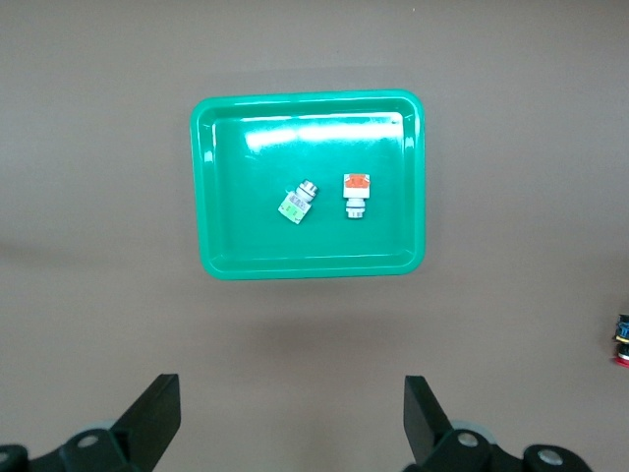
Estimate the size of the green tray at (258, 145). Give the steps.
Real size ≈ 32.8 cm
Opposite edges: (195, 189), (423, 181)
Size in pixels = √((423 − 195)² + (189 − 181)²) = 228 px
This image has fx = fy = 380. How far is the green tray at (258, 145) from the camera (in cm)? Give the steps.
Distance from the camera = focal length × real size / size in pixels = 380 × 32.8 / 228 = 54.7 cm
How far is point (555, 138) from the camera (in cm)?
55.6
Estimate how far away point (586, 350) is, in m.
0.60
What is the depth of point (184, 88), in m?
0.56
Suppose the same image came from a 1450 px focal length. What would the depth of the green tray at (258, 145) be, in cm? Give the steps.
Distance from the camera = focal length × real size / size in pixels = 1450 × 32.8 / 228 = 208.6 cm
